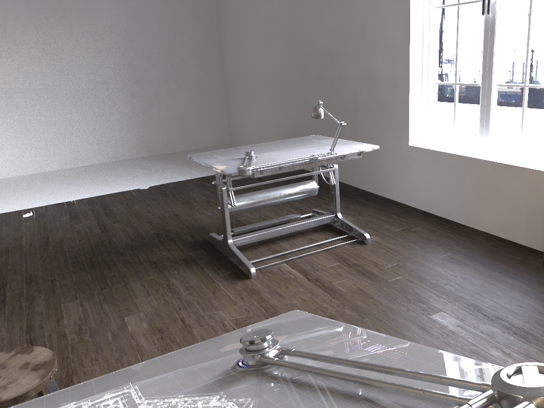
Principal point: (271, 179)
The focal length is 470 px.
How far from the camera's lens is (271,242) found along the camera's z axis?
3949mm

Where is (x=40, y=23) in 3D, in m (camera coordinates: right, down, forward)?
(-3.35, -2.26, 6.82)

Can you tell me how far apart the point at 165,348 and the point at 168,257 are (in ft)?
4.13

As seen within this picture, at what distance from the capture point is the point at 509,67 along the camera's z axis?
24.5ft

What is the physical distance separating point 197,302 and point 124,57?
18.0 ft

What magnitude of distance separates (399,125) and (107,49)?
491 centimetres

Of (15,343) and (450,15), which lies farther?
(450,15)

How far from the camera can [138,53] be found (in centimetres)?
753

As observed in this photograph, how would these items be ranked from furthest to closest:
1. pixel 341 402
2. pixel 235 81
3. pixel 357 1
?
1. pixel 235 81
2. pixel 357 1
3. pixel 341 402

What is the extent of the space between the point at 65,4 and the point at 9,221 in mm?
3596

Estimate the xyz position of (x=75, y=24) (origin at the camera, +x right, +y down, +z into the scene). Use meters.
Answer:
(-2.94, -2.31, 7.03)

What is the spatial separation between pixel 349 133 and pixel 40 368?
165 inches

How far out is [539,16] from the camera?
691cm

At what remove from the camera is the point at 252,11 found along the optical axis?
270 inches

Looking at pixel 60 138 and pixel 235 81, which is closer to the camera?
pixel 60 138

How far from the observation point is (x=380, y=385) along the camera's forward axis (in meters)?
0.91

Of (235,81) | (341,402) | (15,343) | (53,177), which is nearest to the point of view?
(341,402)

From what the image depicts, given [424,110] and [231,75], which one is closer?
[424,110]

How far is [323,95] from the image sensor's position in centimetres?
562

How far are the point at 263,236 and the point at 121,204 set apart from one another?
2.20 meters

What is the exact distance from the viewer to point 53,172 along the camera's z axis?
717cm

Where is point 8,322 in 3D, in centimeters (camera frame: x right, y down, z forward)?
(-166, 90, 297)

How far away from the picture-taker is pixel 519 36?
23.7 feet
